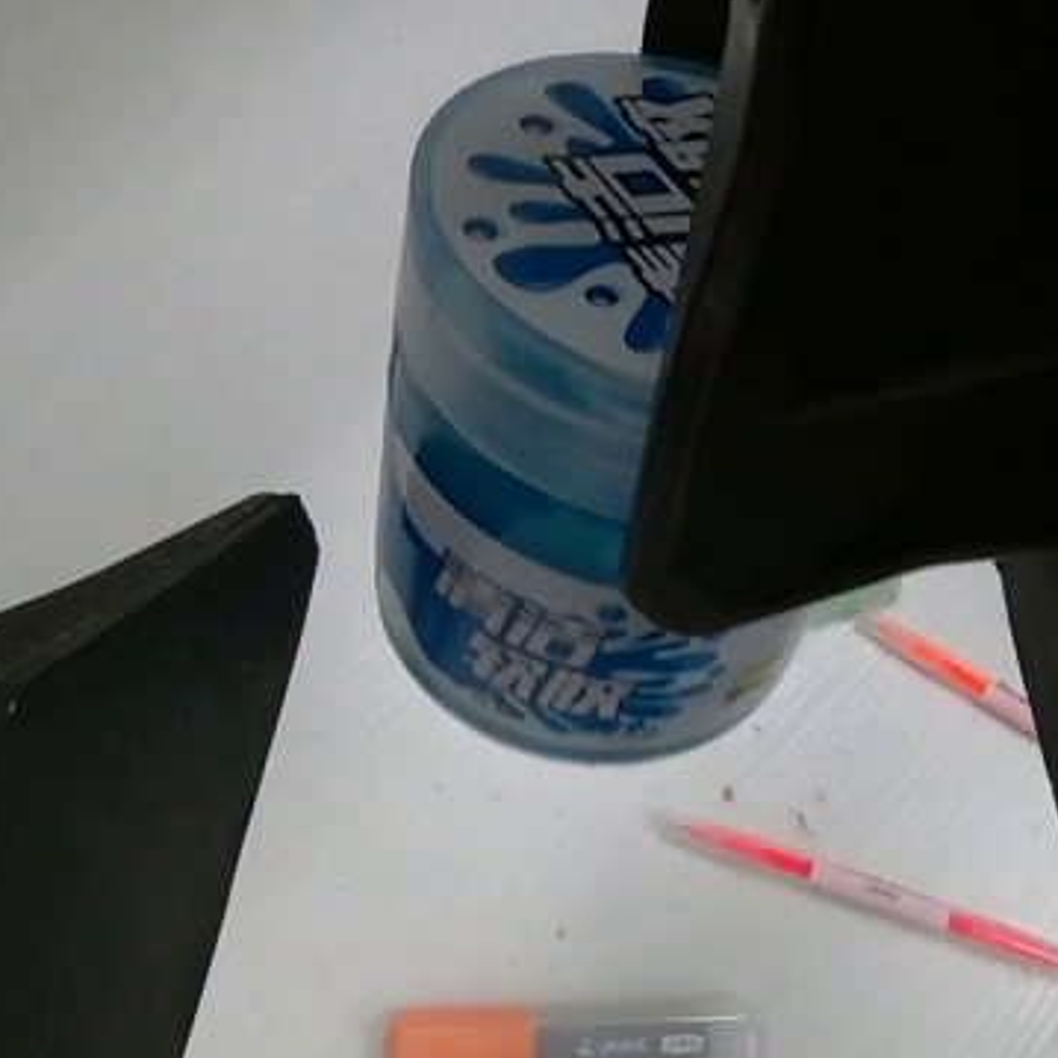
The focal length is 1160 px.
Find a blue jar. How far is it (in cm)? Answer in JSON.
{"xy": [555, 178], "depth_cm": 12.4}
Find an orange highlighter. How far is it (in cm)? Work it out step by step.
Pixel: (620, 1041)
Endpoints: (387, 1043), (764, 1043)
Apparent span = 764 - 387 = 377 px
True span ~ 11.7 cm
Depth = focal length * true span / apparent span = 1160 * 11.7 / 377 = 36.0 cm
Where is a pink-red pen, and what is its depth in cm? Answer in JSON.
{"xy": [823, 876], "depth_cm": 38.2}
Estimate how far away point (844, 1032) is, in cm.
36.9
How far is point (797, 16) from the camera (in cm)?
6.7
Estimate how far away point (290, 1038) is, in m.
0.352
